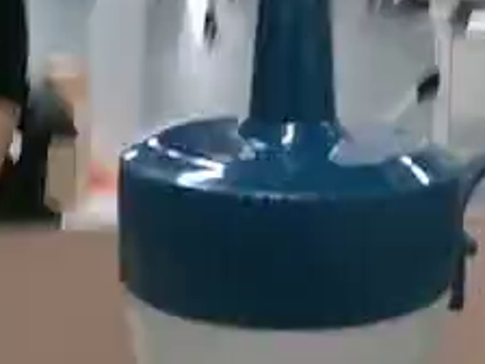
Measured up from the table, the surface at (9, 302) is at 0 inches.
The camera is 11 inches above the table.
